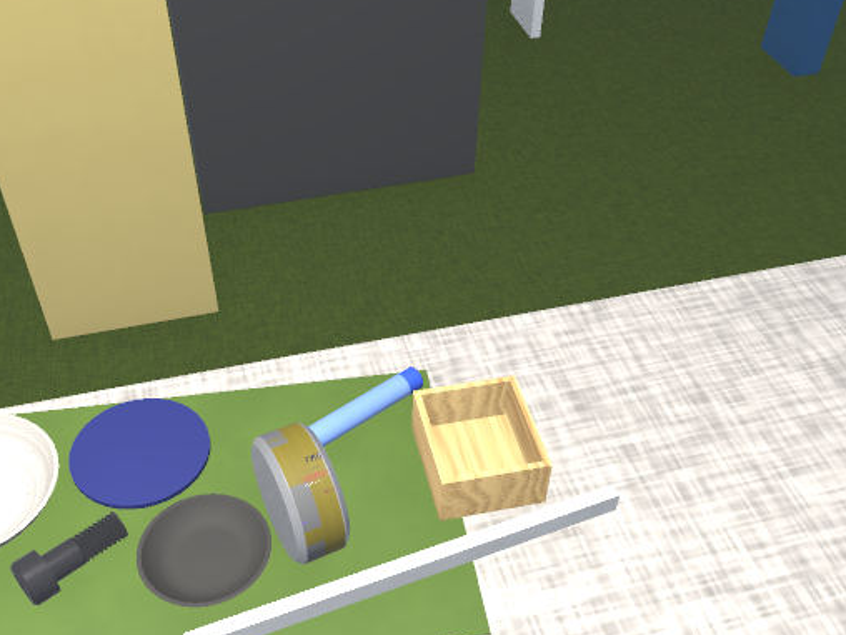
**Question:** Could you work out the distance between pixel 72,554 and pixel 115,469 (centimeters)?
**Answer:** 8 centimetres.

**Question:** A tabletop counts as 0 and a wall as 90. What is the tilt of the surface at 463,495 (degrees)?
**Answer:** 90°.

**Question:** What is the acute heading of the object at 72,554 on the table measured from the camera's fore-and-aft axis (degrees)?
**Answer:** 45°.

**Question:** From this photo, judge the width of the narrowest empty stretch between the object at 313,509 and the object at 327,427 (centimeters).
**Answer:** 2 centimetres.

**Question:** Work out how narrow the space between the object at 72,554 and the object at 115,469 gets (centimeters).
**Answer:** 2 centimetres.

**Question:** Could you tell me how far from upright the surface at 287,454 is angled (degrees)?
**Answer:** 89°.

